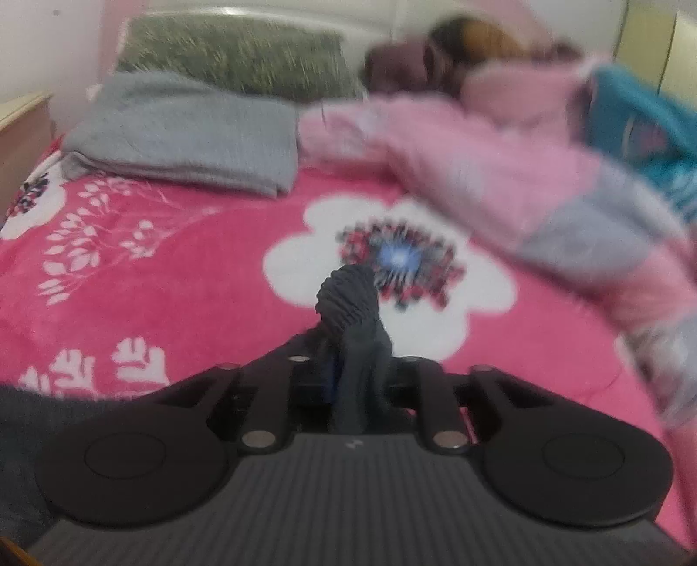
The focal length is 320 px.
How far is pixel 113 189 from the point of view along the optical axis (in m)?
0.283

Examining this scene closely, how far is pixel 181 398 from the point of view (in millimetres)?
66

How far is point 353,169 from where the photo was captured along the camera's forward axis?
419mm

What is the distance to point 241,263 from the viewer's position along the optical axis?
263mm

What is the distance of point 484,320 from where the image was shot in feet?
0.926

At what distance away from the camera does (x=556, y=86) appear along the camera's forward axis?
18.12 inches

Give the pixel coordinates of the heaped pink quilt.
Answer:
[501, 174]

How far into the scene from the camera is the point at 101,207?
10.17 inches

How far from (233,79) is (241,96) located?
0.038m

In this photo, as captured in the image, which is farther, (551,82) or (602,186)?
(551,82)

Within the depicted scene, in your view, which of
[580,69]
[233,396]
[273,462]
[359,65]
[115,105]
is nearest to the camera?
[273,462]

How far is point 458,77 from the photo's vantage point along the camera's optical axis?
24.14 inches

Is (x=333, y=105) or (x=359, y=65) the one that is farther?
(x=359, y=65)

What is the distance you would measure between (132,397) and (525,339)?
0.321m

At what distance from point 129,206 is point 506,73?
681 mm

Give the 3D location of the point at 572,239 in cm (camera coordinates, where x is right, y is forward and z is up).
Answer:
(25.6, 31.8, 3.7)

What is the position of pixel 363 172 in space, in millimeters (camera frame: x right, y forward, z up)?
(13, 422, 131)

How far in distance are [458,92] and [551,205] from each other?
441 mm
